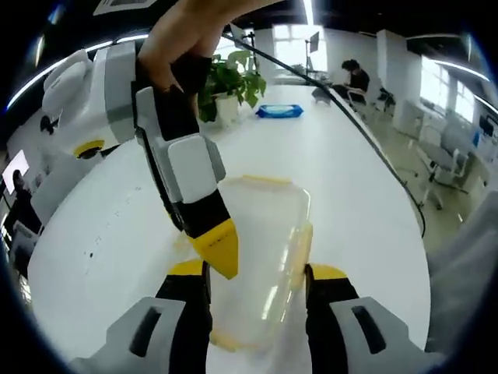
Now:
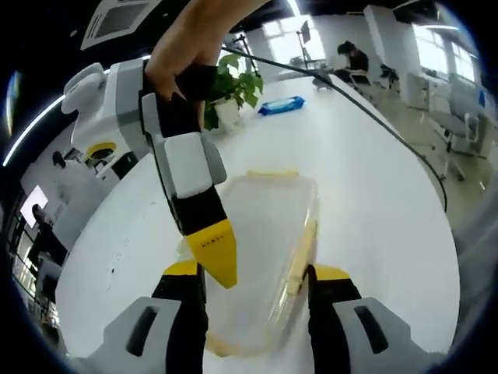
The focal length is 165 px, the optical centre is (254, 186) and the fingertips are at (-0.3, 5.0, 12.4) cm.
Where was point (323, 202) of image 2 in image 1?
[313, 213]
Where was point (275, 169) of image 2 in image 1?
[270, 174]
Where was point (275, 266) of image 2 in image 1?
[270, 265]
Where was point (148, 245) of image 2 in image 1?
[132, 231]
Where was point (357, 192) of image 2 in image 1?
[345, 207]
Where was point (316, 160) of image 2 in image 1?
[310, 171]
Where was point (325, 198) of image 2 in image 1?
[315, 209]
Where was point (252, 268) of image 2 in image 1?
[248, 265]
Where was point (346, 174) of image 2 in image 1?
[336, 189]
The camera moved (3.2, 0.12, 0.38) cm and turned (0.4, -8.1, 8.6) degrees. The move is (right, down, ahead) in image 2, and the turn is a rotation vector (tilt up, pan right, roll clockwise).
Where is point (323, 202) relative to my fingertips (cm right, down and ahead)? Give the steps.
Same point in image 1: (313, 213)
Lens distortion: small
Corrected for the turn = (313, 213) rotated by (-0.4, 8.1, -8.6) degrees = (345, 204)
Parallax in x = 345 - 323 = 22 px
Pixels from centre = 345 - 254 = 91 px
Depth = (focal length * move right - pixels from centre * move ahead) / parallax = (165 * 3.2 - 91 * 0.38) / 22 = (528 - 34.58) / 22 = 493.42 / 22 = 22.4 cm
Right of the camera: about 10.0 cm
Down from the camera: about 2.3 cm
Offset = (right, down, depth) - fingertips = (10.0, 2.3, 22.4) - (-0.3, 5.0, 12.4) = (10.3, -2.7, 10.0) cm
Between the fingers? no
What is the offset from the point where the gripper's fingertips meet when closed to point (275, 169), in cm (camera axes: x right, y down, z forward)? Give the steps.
Same point in image 1: (270, 174)
Lens distortion: small
Corrected for the turn = (270, 174) rotated by (-0.4, 8.1, -8.6) degrees = (292, 171)
Parallax in x = 292 - 275 = 17 px
Pixels from centre = 292 - 254 = 38 px
Depth = (focal length * move right - pixels from centre * move ahead) / parallax = (165 * 3.2 - 38 * 0.38) / 17 = (528 - 14.44) / 17 = 513.56 / 17 = 30.2 cm
Right of the camera: about 4.0 cm
Down from the camera: about -3.2 cm
Offset = (right, down, depth) - fingertips = (4.0, -3.2, 30.2) - (-0.3, 5.0, 12.4) = (4.3, -8.2, 17.8) cm
Between the fingers? no
